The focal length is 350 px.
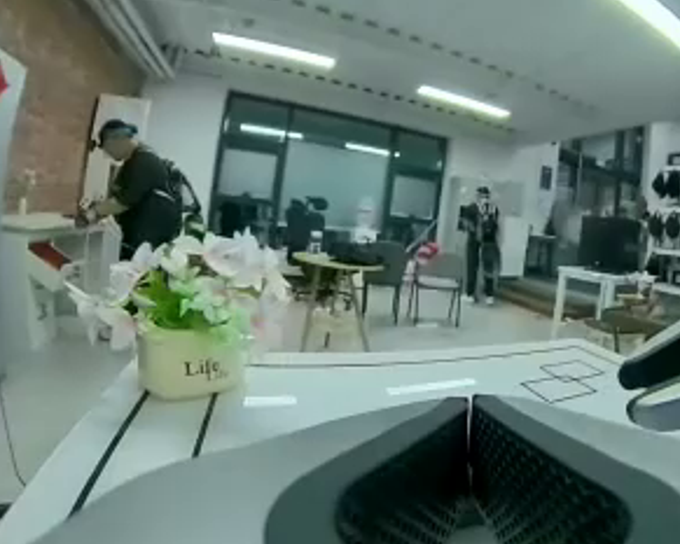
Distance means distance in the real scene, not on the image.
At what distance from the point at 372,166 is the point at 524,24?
2.81 metres

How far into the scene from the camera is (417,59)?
3.18 meters

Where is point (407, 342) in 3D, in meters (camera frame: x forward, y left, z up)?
(2.982, -0.548, -0.603)

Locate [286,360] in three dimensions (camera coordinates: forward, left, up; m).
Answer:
(0.545, 0.081, -0.130)

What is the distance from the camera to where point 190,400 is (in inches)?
16.32

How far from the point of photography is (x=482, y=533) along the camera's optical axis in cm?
22.4

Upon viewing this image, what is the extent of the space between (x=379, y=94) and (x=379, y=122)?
1.272ft

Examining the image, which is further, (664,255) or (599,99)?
(599,99)

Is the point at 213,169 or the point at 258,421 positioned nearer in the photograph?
the point at 258,421

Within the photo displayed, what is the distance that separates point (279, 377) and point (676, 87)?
433.3 centimetres

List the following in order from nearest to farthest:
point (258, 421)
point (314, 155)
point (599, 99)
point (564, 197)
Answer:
point (258, 421), point (599, 99), point (564, 197), point (314, 155)

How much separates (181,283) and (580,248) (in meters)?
3.05

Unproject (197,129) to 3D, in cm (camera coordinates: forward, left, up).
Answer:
(476.5, 203.0, 184.6)

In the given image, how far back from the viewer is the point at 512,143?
13.917ft

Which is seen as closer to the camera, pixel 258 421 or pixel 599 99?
pixel 258 421

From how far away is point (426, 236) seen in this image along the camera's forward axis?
476.6 centimetres

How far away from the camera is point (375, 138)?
4668 millimetres

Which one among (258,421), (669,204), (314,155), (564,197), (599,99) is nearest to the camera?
(258,421)

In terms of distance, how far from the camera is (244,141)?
16.097ft

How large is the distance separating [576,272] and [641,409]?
9.479 ft

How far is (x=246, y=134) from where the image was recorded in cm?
488.8

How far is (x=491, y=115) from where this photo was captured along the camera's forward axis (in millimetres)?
3948

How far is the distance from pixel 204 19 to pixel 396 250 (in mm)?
3241
